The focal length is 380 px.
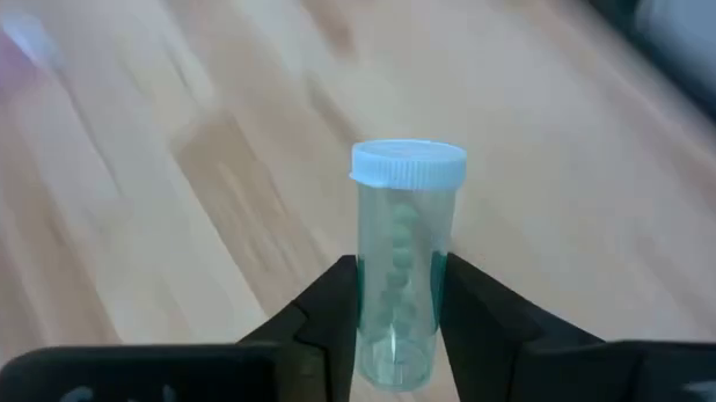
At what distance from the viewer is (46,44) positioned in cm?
27.1

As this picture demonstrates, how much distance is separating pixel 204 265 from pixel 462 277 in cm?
17.6

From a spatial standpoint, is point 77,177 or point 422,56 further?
point 77,177

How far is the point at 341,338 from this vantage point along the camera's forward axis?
0.072 meters

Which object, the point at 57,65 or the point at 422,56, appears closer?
the point at 422,56

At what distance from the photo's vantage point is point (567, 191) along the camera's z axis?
0.185 meters

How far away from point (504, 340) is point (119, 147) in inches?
10.34

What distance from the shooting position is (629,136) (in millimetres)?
183

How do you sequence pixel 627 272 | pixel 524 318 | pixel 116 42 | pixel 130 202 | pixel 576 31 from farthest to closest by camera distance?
pixel 116 42
pixel 130 202
pixel 576 31
pixel 627 272
pixel 524 318

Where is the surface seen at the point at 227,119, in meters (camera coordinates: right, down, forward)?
(-0.080, -0.050, 0.231)

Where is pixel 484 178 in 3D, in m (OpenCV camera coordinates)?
(0.066, -0.011, 0.194)

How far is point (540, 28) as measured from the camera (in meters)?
0.200

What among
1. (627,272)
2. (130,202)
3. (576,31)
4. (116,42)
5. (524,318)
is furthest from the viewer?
(116,42)

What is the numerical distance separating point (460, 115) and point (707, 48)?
120 mm

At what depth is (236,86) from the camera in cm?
23.3

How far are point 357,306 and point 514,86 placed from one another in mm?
160

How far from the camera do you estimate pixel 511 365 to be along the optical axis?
0.060m

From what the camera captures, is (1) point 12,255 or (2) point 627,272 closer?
(2) point 627,272

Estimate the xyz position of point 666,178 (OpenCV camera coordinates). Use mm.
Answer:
(147, -10, 176)

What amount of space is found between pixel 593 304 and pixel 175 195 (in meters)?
0.236

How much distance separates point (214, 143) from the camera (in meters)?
0.230

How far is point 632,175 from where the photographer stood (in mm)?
180

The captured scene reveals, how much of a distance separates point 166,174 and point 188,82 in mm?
61
